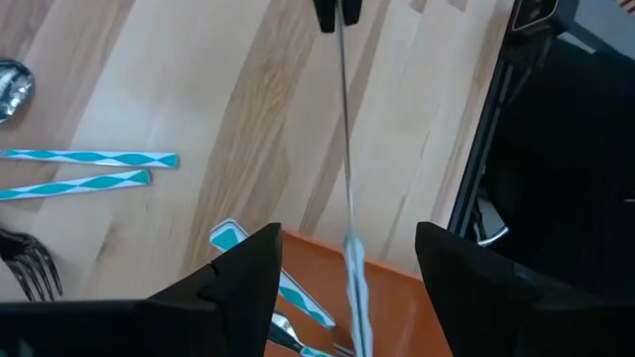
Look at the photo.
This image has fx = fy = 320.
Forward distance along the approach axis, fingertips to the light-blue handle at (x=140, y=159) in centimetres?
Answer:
The light-blue handle at (x=140, y=159): 12.3 cm.
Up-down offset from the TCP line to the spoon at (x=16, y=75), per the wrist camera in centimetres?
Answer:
4.9 cm up in the tool frame.
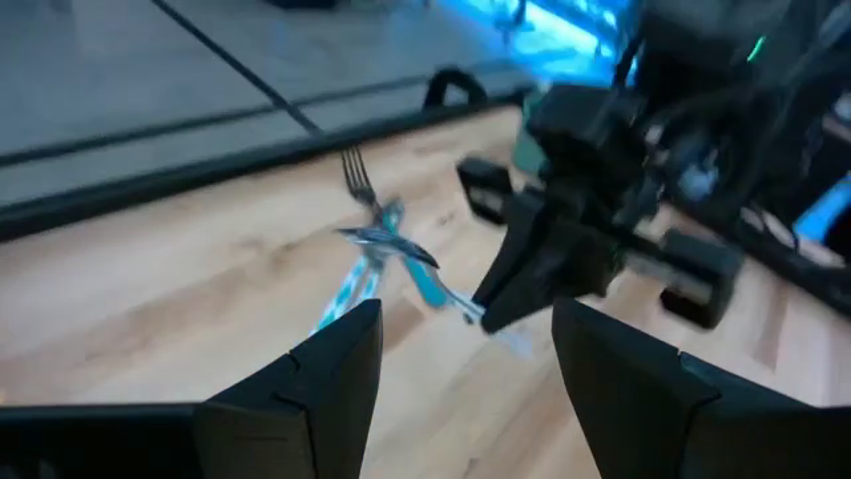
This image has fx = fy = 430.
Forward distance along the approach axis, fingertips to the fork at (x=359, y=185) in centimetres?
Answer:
The fork at (x=359, y=185): 35.8 cm.
